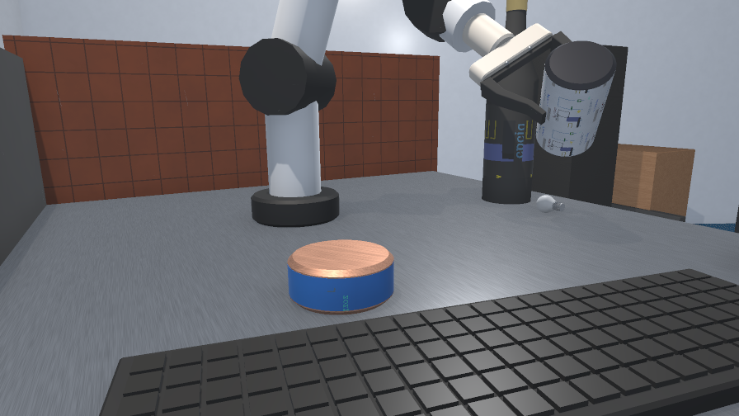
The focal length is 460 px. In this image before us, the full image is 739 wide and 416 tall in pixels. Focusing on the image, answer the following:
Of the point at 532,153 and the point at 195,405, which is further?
the point at 532,153

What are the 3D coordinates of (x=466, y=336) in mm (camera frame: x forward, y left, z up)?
(274, -57, -76)

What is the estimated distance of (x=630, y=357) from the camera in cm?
24.9

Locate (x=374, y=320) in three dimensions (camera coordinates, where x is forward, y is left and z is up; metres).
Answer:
(0.295, -0.003, -0.072)

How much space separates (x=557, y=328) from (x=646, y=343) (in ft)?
0.15

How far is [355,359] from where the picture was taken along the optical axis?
251 mm

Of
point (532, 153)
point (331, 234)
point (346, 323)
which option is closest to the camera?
point (346, 323)

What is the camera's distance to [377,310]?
1.143 feet

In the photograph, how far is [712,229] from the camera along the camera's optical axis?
56.4cm

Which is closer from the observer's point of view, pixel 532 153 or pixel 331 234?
pixel 331 234

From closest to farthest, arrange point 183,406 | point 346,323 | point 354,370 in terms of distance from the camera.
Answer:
point 183,406
point 354,370
point 346,323

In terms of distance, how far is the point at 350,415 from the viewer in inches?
8.07

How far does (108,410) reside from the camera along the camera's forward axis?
0.21m

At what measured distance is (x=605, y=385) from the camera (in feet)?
0.74

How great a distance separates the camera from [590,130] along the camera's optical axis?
1.674 feet

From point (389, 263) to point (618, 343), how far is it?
16.0cm

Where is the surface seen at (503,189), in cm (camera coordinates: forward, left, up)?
(71.0, -20.5, 2.8)

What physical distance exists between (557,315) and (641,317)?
54mm

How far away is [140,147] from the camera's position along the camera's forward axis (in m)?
0.79

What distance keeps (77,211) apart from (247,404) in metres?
0.61

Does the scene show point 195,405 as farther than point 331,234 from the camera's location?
No

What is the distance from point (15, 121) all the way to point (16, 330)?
1.289ft

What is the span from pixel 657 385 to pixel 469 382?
0.09m
